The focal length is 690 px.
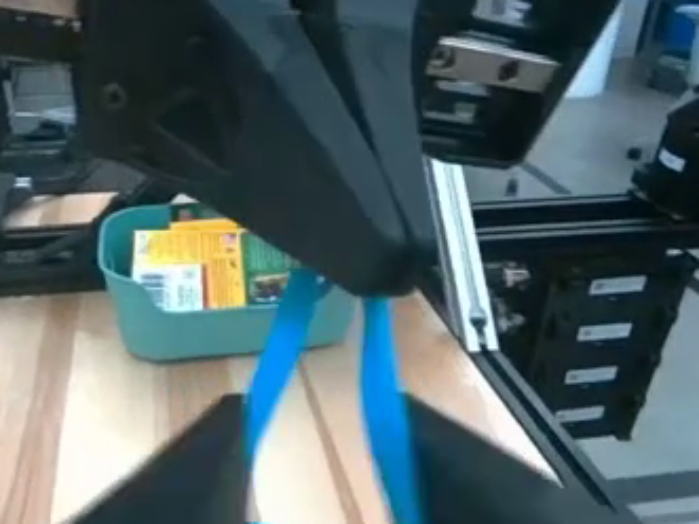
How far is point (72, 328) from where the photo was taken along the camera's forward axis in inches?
16.35

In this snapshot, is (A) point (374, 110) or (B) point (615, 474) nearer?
(A) point (374, 110)

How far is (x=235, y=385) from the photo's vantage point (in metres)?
0.38

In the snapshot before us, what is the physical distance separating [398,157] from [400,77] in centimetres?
2.2

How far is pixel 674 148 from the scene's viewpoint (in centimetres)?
57.1

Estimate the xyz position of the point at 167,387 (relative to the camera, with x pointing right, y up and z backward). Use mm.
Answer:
(-101, -70, -368)

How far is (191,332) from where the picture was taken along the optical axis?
379 mm

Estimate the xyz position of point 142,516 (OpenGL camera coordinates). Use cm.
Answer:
(-2.0, -2.4, -6.2)

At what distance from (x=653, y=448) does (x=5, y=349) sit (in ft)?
4.99

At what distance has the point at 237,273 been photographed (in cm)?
40.5

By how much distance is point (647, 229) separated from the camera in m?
0.57

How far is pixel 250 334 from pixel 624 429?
0.40 metres

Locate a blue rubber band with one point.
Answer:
(275, 389)

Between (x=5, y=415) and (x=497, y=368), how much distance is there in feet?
0.91

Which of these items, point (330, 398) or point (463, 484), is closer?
point (463, 484)

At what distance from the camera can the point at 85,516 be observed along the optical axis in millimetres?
62

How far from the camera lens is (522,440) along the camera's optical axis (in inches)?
13.88

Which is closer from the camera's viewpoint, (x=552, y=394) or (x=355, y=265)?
(x=355, y=265)
